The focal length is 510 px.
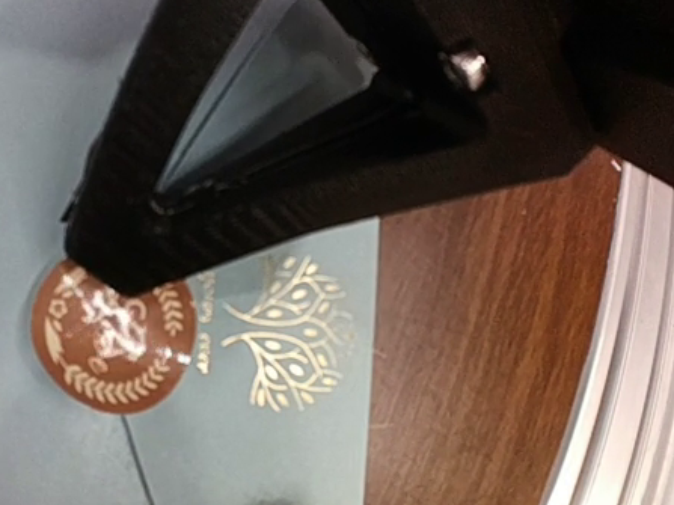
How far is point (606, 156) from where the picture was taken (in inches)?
7.20

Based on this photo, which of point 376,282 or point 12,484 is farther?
point 376,282

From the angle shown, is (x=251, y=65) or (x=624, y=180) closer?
(x=251, y=65)

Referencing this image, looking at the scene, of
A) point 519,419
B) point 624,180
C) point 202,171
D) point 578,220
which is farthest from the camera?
point 624,180

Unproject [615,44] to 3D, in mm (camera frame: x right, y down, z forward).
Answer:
(35, -26, 54)

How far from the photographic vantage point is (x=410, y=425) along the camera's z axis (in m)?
0.11

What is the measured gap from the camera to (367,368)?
0.11 meters

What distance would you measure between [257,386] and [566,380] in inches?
3.88

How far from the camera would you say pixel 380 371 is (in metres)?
0.11

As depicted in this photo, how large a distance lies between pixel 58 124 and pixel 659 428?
21.8 cm

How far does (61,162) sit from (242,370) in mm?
54

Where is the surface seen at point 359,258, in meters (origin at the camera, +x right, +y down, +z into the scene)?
(0.005, 0.001, 0.114)

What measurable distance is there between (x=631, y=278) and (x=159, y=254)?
6.70 inches

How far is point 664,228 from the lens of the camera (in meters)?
0.20

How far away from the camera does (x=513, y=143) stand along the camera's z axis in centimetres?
6.8

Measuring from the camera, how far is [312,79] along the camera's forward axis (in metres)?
0.12

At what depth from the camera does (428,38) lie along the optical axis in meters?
0.06

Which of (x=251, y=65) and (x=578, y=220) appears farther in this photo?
(x=578, y=220)

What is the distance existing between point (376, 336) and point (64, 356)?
0.07 meters

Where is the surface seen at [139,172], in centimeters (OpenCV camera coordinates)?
(-2.7, -1.1, 6.5)

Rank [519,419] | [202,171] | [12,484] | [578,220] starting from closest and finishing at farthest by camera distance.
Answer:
[12,484]
[202,171]
[519,419]
[578,220]

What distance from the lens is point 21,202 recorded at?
8.2 centimetres
